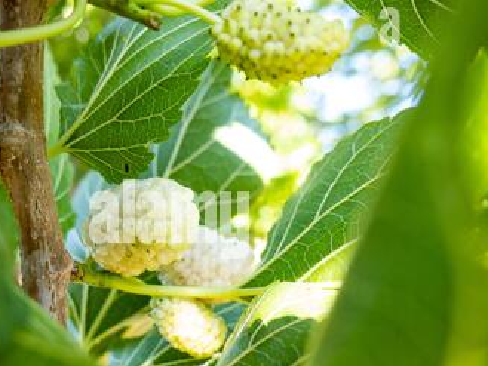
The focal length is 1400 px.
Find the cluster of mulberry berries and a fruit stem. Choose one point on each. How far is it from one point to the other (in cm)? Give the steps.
Cluster of mulberry berries: pixel (169, 252), depth ≈ 18.6 cm
Fruit stem: pixel (157, 289), depth ≈ 18.8 cm
Offset across the image ≈ 0.5 cm
Depth offset = 18.8 − 18.6 = 0.2 cm
Total distance = √(offset across the image² + depth offset²) = √(0.5² + 0.2²) = 0.5 cm
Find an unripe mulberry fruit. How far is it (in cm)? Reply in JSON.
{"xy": [141, 225], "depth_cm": 18.2}
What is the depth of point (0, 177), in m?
0.17
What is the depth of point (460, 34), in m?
0.11
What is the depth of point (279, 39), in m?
0.17
